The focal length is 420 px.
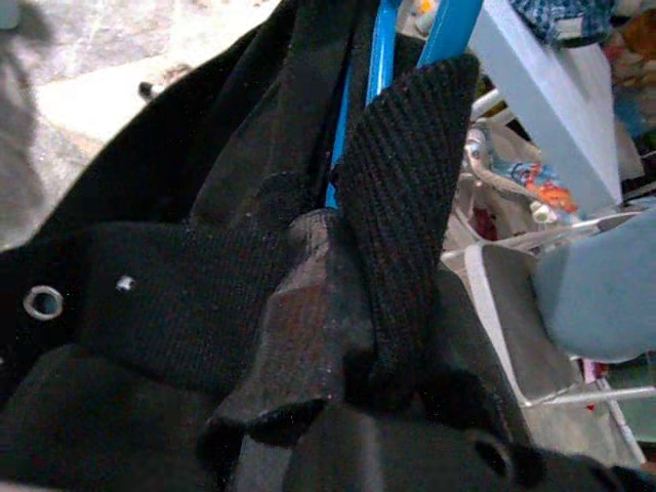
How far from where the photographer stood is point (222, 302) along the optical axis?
0.091 meters

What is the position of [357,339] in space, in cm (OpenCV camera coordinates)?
(0.4, 1.3, 5.5)

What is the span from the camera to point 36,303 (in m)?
0.102

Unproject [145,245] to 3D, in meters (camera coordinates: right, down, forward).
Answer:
(-0.043, 0.001, 0.097)

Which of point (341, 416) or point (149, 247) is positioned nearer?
point (341, 416)

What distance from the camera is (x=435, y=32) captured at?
69 millimetres

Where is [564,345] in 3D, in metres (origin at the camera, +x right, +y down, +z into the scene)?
(0.586, 0.259, 1.002)

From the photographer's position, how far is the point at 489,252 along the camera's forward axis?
0.896 m

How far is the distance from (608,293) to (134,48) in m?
1.305

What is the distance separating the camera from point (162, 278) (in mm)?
94

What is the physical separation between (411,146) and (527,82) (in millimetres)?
529

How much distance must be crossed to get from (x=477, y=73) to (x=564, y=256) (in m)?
1.132

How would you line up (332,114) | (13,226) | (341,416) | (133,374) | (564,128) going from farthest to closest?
(13,226) > (564,128) > (332,114) > (133,374) > (341,416)

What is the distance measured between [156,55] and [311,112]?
1.135 metres

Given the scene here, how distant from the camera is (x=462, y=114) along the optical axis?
6.0 cm

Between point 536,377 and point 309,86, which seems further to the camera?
point 536,377

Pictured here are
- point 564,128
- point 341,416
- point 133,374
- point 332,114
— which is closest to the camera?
point 341,416

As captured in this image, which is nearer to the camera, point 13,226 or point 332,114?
point 332,114

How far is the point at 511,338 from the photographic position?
83.8 cm

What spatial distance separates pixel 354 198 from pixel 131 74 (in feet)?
3.697

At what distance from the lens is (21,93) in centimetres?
83.6

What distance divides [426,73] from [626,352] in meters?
1.145

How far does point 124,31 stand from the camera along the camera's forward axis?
1.029 meters
